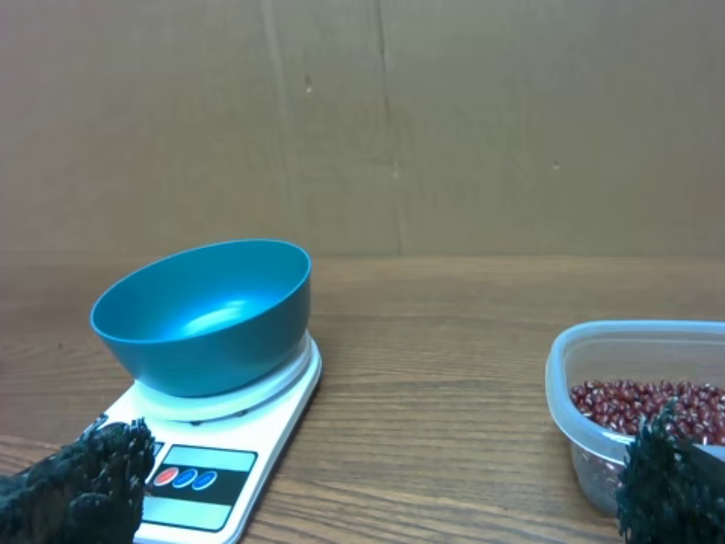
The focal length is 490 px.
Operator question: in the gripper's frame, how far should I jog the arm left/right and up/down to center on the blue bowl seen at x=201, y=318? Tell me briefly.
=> You'd move 17.8 centimetres left and 15.5 centimetres down.
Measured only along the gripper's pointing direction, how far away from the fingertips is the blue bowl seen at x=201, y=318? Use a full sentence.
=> Along the gripper's pointing direction, the blue bowl lies ahead of the fingertips by 31.7 centimetres.
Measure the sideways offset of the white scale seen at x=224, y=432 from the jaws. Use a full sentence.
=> The side offset from the fingertips to the white scale works out to 11.9 centimetres left.
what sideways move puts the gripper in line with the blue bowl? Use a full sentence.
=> The horizontal offset in the image from the tool tip to the blue bowl is 17.8 centimetres left.
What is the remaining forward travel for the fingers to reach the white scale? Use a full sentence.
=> Looking down the gripper's axis, the fingertips are behind the white scale by 19.1 centimetres.
